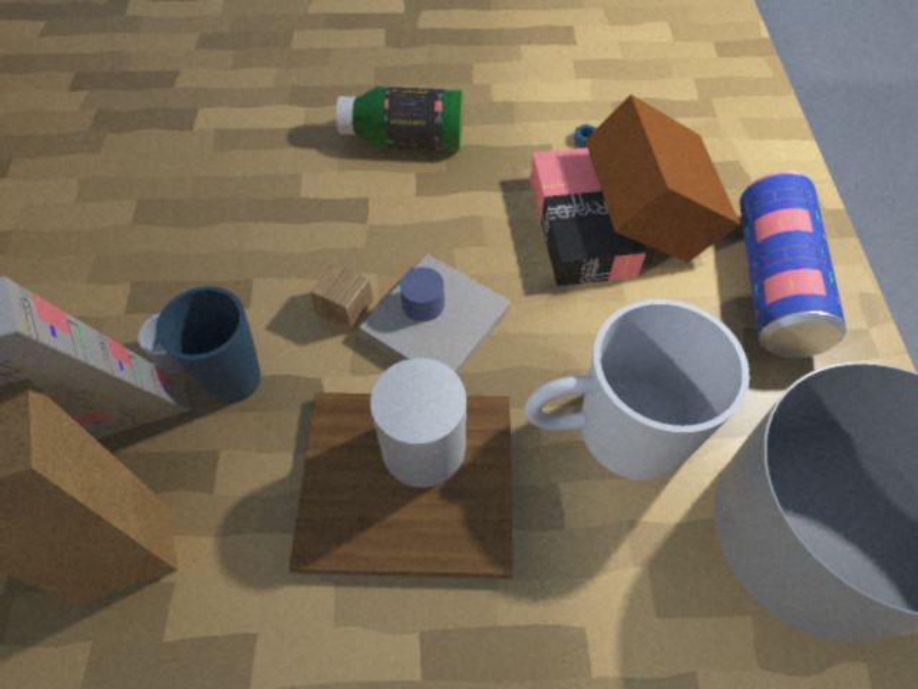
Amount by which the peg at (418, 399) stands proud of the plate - 6.7 cm
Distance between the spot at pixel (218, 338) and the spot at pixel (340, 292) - 8.6 cm
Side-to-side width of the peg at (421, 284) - 3.0 cm
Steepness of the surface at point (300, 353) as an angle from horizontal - 0°
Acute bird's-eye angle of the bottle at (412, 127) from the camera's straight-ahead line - 86°
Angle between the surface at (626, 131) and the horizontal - 55°
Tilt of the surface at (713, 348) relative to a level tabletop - 86°
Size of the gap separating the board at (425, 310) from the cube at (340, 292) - 0.7 cm
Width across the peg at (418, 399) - 5.3 cm
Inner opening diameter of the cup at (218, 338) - 4.6 cm
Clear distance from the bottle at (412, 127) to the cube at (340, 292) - 13.5 cm
